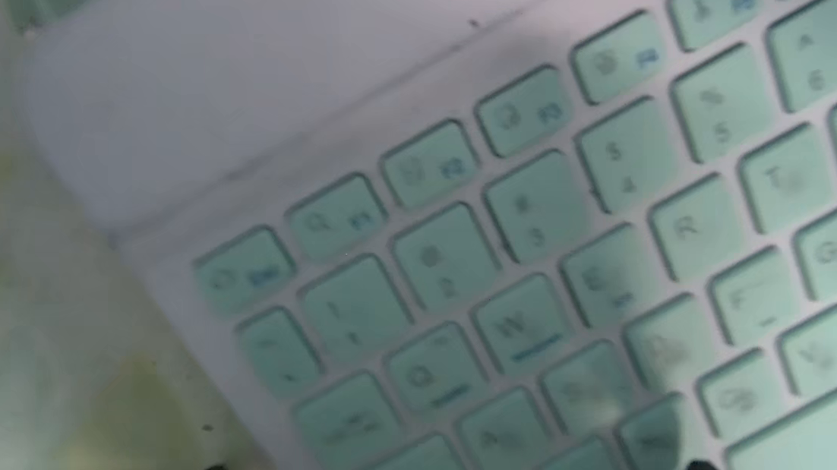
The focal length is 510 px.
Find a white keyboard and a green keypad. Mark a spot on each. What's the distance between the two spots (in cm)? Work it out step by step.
White keyboard: pixel (769, 204), depth ≈ 9.2 cm
Green keypad: pixel (626, 151), depth ≈ 8.8 cm
Offset across the image ≈ 2.8 cm
Depth offset = 9.2 − 8.8 = 0.4 cm
Distance = √(offset across the image² + depth offset²) = √(2.8² + 0.4²) = 2.8 cm
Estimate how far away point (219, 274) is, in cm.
8.6
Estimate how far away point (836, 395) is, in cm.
10.2
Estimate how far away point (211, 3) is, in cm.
7.8
